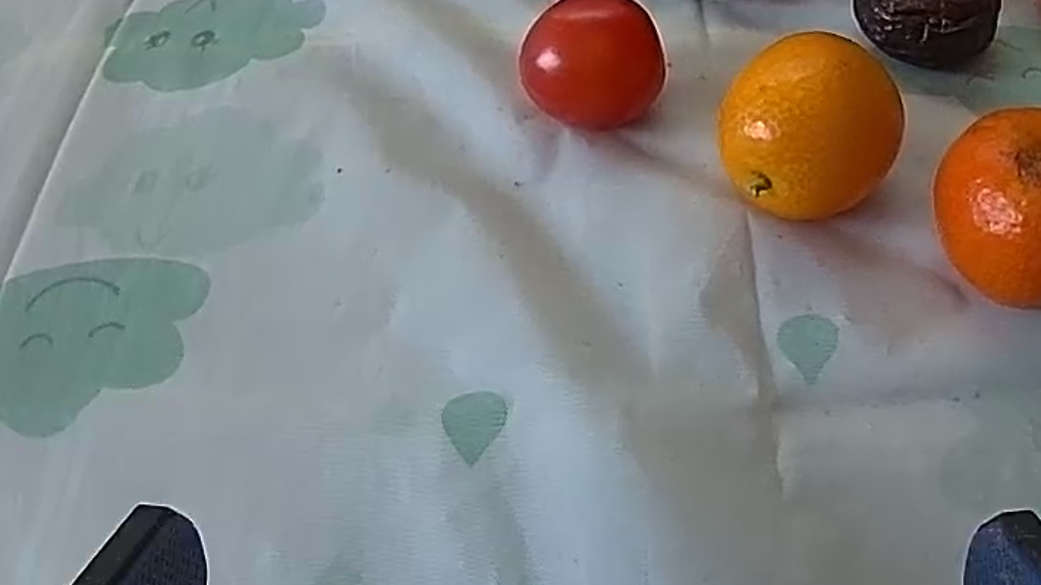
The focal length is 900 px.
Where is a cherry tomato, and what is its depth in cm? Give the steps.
Position in the image: (591, 54)
Opposite edges: (519, 60), (664, 60)
Apparent size = 664 − 519 = 145 px
Physical size ≈ 3.1 cm
Distance from the camera = focal length × physical size / apparent size = 900 × 3.1 / 145 = 19.2 cm
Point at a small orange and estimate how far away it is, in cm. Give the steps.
Position in the image: (811, 122)
Opposite edges: (747, 63), (873, 190)
Apparent size = √((873 − 747)² + (190 − 63)²) = 179 px
Physical size ≈ 3.5 cm
Distance from the camera = focal length × physical size / apparent size = 900 × 3.5 / 179 = 17.6 cm
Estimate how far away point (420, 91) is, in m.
0.211
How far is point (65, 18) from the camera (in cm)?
24.2
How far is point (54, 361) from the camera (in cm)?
16.7
